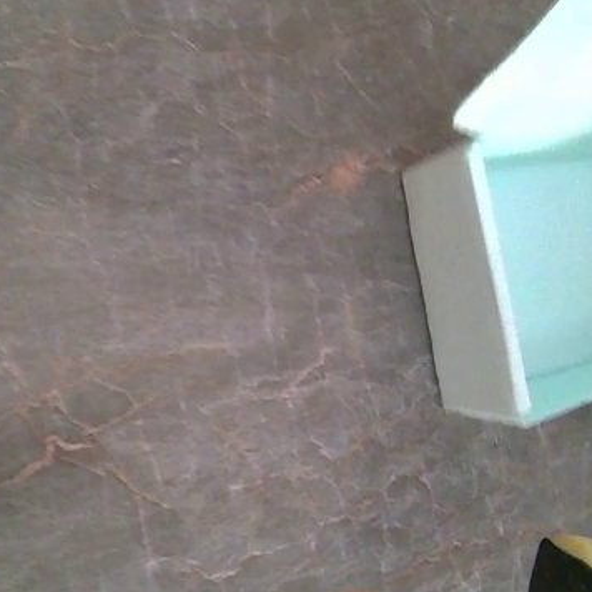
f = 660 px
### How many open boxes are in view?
One

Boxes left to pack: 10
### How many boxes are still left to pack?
There are 10 boxes left to pack.

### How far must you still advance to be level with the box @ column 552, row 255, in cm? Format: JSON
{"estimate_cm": 21.8}

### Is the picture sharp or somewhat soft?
Somewhat soft and grainy

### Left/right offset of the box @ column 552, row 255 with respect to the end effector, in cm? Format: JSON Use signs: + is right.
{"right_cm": 14.1}

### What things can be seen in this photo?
An open pale box, a brown veined surface, and a black and yellow object at the corner

